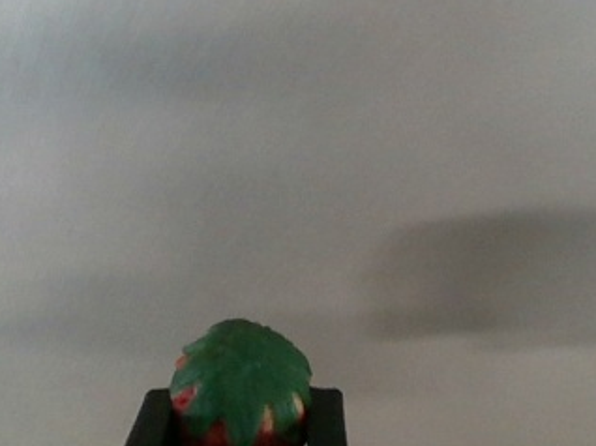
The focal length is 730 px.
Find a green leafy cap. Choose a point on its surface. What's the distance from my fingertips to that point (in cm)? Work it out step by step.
Where the fingertips would meet: pixel (243, 428), depth ≈ 16.4 cm
Green leafy cap: pixel (240, 405), depth ≈ 14.4 cm
Ahead = object depth - fingertip depth = 14.4 - 16.4 = -2.0 cm
Right of the fingertips ≈ 0.1 cm
Down from the fingertips ≈ -1.2 cm
Total distance = sqrt(ahead^2 + right^2 + down^2) = sqrt((-2.0)^2 + 0.1^2 + (-1.2)^2) = 2.3 cm
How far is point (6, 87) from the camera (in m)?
0.217
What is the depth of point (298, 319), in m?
0.216
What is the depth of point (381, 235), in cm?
20.1
